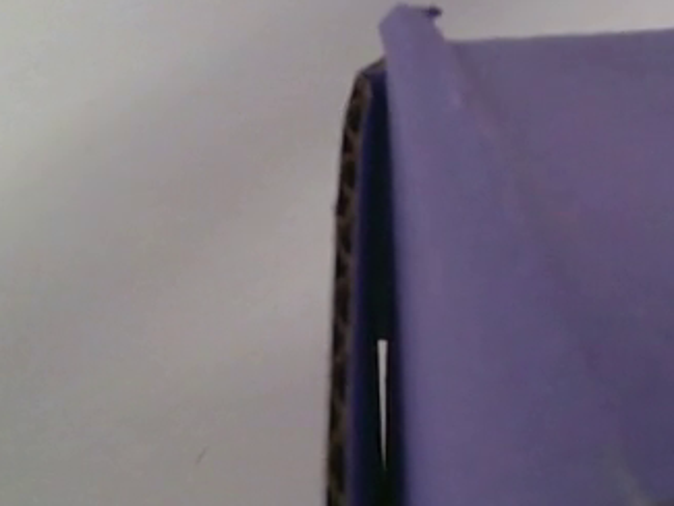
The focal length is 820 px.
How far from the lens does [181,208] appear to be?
18.2 cm

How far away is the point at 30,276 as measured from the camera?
169 mm

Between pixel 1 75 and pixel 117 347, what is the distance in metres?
0.085

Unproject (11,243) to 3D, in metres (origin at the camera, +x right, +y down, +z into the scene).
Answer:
(-0.068, -0.002, 0.173)

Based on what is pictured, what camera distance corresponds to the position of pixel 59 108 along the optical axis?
0.652 feet

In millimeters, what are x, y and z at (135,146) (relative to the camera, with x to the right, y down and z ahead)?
(-46, -24, 193)

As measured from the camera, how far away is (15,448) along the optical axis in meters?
0.145

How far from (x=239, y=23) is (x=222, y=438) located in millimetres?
120

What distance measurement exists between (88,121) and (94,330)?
59 millimetres

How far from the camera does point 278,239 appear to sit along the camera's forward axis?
178 millimetres

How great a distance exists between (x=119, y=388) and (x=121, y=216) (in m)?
0.043

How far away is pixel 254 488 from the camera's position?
0.467ft

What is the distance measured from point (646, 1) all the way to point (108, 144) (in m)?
0.158

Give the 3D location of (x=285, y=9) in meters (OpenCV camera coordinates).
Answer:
(-0.014, -0.066, 0.227)

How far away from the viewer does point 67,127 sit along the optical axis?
195mm

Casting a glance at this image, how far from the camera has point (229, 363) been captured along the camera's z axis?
158 millimetres

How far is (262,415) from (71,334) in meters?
0.042

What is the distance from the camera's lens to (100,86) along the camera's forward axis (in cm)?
20.4
